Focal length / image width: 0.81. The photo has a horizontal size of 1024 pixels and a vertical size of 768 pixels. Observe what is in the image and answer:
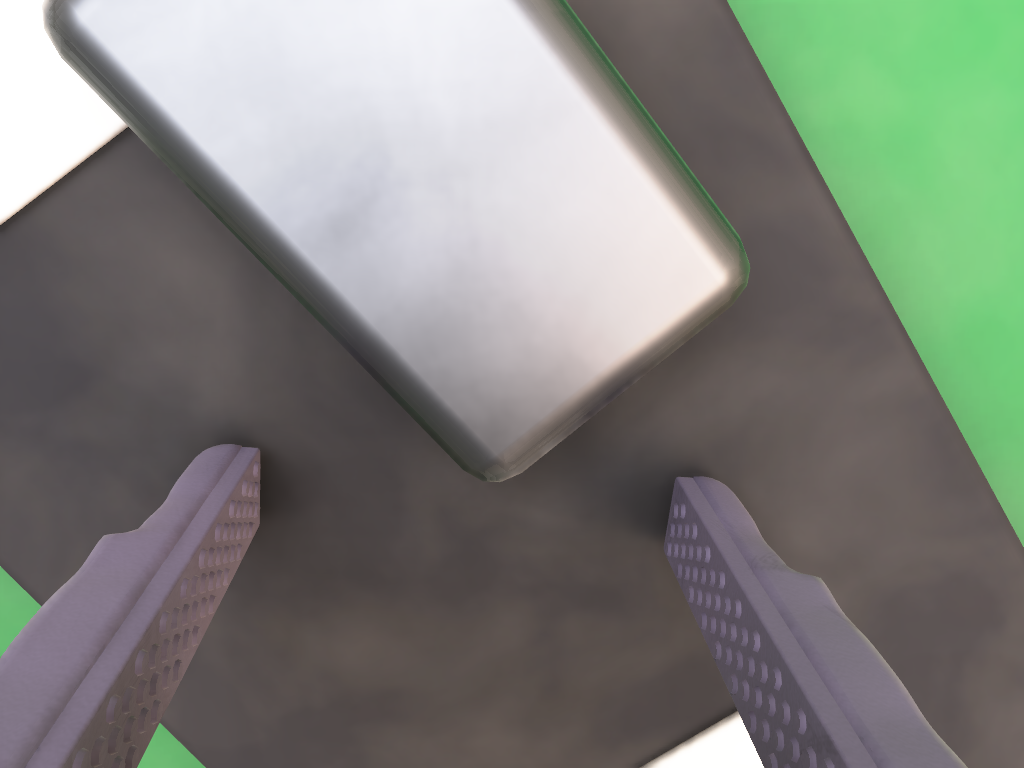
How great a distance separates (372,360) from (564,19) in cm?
5.7

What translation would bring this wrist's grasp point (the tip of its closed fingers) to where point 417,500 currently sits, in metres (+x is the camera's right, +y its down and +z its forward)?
(-0.011, 0.001, 0.003)

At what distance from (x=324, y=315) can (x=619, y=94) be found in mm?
55

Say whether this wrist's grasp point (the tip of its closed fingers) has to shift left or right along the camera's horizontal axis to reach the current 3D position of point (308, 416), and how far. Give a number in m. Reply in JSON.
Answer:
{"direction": "left", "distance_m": 0.031}

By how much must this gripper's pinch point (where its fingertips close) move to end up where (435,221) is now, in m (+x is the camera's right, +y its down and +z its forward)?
(-0.003, -0.047, -0.044)

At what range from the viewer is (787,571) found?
0.131 metres

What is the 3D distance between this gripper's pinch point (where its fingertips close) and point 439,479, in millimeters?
7

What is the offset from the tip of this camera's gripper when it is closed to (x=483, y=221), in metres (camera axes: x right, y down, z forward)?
(0.004, -0.047, -0.044)

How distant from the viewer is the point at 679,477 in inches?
6.53

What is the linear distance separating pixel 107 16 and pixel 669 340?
91 mm

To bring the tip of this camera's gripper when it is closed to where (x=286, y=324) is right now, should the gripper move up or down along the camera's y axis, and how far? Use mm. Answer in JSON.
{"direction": "up", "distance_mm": 34}

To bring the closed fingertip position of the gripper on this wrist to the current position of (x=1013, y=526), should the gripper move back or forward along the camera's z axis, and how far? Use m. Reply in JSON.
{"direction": "forward", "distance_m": 0.031}

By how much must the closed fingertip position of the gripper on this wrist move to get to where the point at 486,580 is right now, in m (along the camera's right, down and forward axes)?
(0.003, 0.018, 0.009)

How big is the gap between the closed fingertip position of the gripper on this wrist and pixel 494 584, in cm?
2.2

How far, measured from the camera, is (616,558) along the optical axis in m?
0.176

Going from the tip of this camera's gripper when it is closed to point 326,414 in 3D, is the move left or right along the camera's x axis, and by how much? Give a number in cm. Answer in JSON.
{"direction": "left", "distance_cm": 2.8}

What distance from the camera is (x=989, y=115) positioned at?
0.552ft

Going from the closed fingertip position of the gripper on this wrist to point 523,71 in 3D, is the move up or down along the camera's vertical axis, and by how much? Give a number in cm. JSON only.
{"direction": "up", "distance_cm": 6.7}

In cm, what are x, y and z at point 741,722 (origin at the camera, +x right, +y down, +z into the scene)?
(5.1, 7.6, 18.7)

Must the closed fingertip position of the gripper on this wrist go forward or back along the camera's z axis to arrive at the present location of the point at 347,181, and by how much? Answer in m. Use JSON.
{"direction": "back", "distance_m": 0.047}
